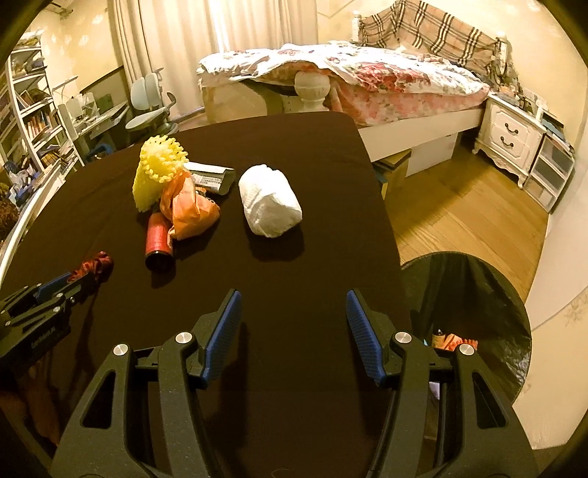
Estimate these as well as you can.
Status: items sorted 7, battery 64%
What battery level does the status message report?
64%

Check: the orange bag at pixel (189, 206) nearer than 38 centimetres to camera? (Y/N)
Y

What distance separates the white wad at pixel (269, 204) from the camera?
roughly 14.2 centimetres

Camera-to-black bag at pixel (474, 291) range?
roughly 25.6 centimetres

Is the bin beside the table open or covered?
It is open at the top.

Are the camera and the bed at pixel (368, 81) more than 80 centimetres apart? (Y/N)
N

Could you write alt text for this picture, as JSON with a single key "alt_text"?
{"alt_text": "Robot grippers over a dark table with colourful crumpled items, with a bin to the right and a bed in the background"}

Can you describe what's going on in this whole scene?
A dark tabletop in a bedroom holds a small cluster of litter-like items, including a knobbly yellow object, an orange crumpled piece, a red cylinder and a white wad. Black gripper arms with blue pads reach in from the bottom, and a bin with a black liner stands to the right. Behind the table are a bed with floral covers, a white nightstand, a desk chair and shelves of books.

